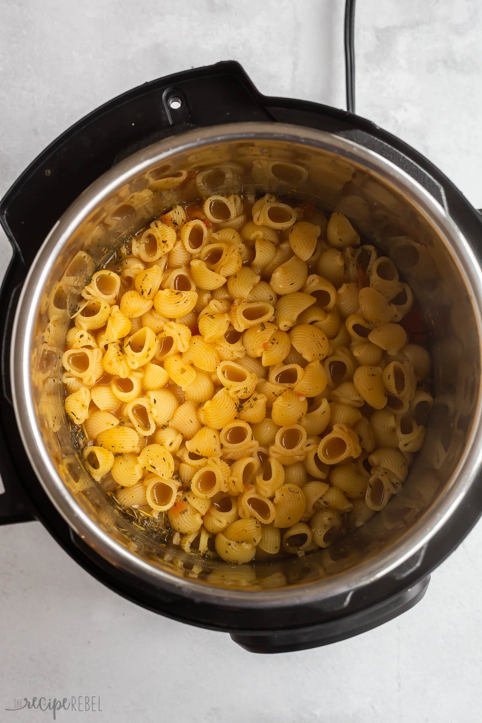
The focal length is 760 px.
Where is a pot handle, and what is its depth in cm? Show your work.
Pixel: (333, 625)
Edge pixels: (242, 647), (423, 596)
Span in the image = sqrt((423 - 242)^2 + (647 - 596)^2) = 188 px
Physical span ≈ 10.3 cm
Distance from the camera = focal length * physical span / span in the image = 760 * 10.3 / 188 = 41.6 cm
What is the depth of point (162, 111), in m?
0.403
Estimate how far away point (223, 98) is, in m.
0.402
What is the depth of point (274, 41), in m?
0.505
